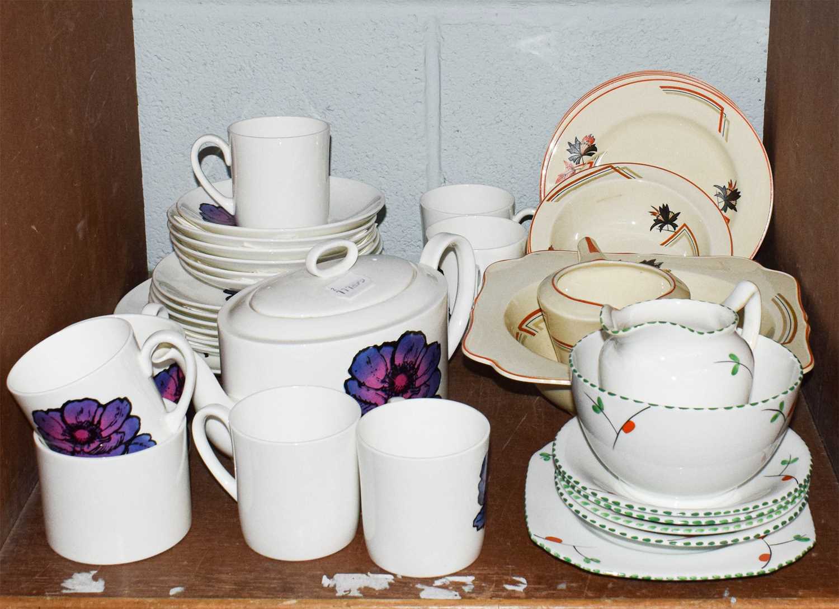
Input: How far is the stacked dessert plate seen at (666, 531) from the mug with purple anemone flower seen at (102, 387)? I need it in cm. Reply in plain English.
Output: The distance of the stacked dessert plate seen at (666, 531) from the mug with purple anemone flower seen at (102, 387) is about 30.0 cm.
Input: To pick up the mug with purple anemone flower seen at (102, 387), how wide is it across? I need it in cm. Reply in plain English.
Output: To fit around the mug with purple anemone flower seen at (102, 387), the fingers should spread 9.8 cm.
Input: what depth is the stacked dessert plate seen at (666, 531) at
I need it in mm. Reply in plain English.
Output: The distance between the lens and the stacked dessert plate seen at (666, 531) is 738 mm.
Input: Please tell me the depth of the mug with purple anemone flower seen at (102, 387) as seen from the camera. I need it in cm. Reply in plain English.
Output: Looking through the camera, the mug with purple anemone flower seen at (102, 387) is about 76.6 cm away.
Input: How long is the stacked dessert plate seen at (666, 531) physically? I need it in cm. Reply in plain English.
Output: The longest measurement of the stacked dessert plate seen at (666, 531) is around 14.8 cm.
